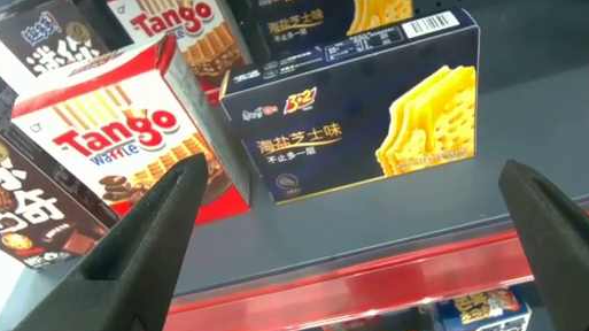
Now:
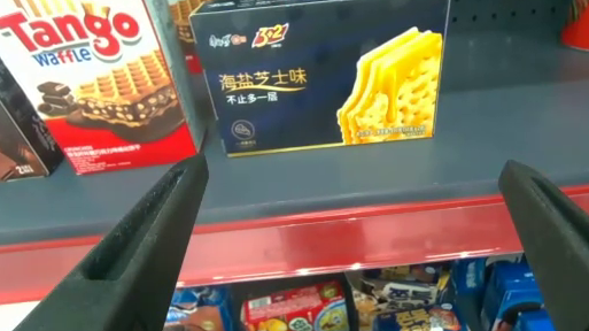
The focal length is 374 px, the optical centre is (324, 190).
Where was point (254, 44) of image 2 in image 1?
[285, 111]
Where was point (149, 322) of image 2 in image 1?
on the gripper
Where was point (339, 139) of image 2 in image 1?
[380, 173]
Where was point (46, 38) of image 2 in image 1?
[98, 144]
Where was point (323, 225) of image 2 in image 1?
[378, 273]
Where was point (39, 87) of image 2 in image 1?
[100, 182]
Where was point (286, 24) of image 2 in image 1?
[314, 88]
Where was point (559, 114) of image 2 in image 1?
out of view
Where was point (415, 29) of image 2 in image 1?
[445, 67]
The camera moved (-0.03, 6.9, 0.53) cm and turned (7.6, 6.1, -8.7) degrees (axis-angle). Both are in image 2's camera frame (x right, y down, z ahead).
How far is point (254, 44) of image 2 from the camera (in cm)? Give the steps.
Same point in image 1: (285, 111)
Lens distortion: small
With the camera's turn undone = (285, 111) rotated by (-7.6, -6.1, 8.7) degrees = (254, 153)
Parallax in y = 153 − 44 = 109 px
Pixels from centre = 153 − 190 = -37 px
Depth = (focal length × move down − pixels from centre × move ahead) ÷ parallax = (374 × 6.9 − (-37) × 0.53) ÷ 109 = (2580.6 − (-19.61)) ÷ 109 = 2600.21 ÷ 109 = 23.9 cm
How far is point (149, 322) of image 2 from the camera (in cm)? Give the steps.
Same point in image 1: it moves with the camera, so can't triangulate
Estimated depth ≈ 8.5 cm
